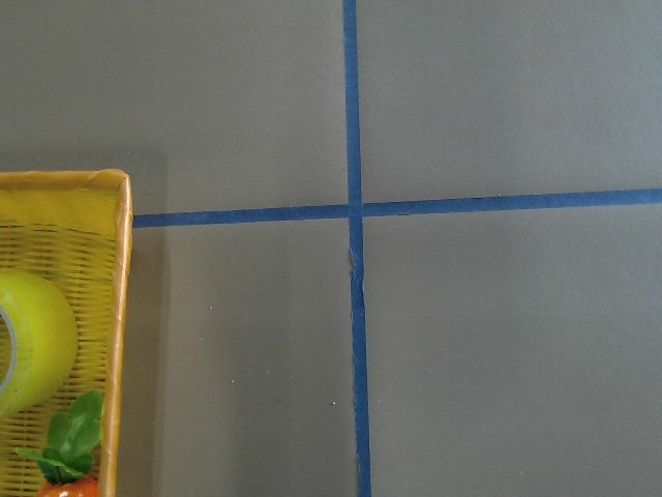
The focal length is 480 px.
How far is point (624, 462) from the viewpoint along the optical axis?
1.070 feet

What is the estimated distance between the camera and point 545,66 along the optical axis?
0.353 meters

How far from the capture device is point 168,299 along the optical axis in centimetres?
37.0

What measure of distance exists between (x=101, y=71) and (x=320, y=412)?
0.325 m

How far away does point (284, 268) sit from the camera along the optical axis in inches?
14.28

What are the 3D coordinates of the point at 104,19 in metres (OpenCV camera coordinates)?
(-0.189, -0.190, 0.398)

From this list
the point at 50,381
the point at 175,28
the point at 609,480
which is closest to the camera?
the point at 609,480

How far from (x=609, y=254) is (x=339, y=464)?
244 millimetres

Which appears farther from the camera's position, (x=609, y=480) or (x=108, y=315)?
(x=108, y=315)

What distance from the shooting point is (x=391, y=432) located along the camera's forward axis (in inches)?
13.61

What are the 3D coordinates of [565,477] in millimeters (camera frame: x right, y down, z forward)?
(161, 160, 330)

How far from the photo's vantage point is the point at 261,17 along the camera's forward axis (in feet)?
1.251

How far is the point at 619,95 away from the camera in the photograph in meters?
0.345

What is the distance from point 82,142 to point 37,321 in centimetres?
14.9

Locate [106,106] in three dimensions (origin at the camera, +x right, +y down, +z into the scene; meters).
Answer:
(-0.185, -0.115, 0.391)

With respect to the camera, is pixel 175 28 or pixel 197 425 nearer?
pixel 197 425

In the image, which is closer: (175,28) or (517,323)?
(517,323)

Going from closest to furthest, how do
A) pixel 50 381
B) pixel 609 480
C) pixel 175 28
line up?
pixel 609 480 < pixel 50 381 < pixel 175 28

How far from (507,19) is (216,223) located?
0.269 m

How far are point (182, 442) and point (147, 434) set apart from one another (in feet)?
0.093

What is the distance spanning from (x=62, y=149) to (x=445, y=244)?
12.50 inches

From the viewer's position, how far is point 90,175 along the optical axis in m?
0.316

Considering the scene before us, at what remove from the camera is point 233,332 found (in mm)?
363
